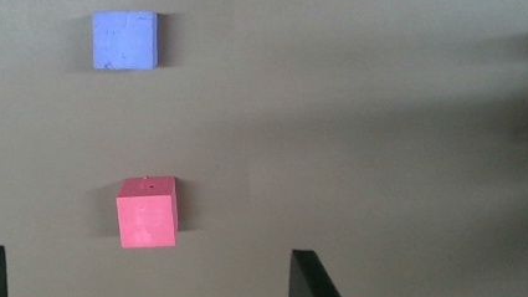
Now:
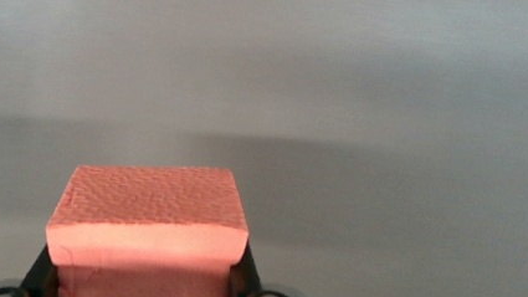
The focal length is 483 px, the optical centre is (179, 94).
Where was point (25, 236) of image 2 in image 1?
[242, 99]
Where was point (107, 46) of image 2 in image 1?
out of view
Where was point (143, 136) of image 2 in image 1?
[302, 25]
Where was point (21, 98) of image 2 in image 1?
[228, 17]
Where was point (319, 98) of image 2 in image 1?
out of view
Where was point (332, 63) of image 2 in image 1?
out of view
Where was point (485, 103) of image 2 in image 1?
out of view
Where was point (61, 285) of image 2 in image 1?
on the gripper
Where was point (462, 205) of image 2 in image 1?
[497, 28]
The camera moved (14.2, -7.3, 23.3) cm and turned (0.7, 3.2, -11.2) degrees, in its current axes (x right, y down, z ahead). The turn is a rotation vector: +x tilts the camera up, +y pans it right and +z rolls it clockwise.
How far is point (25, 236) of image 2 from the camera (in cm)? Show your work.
Match in image 1: (242, 99)
Lens distortion: small
Without the rotation = (242, 99) rotated by (-0.7, -3.2, 11.2) degrees = (212, 114)
Parallax in x = 212 − 25 = 187 px
Pixels from centre = 212 − 179 = 33 px
Depth = (focal length × move right − pixels from centre × move ahead) ÷ parallax = (483 × 14.2 − 33 × 23.3) ÷ 187 = (6858.6 − 768.9) ÷ 187 = 6089.7 ÷ 187 = 32.6 cm
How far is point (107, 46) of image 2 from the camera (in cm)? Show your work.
Match in image 1: out of view, so can't triangulate
Depth ≈ 30.6 cm
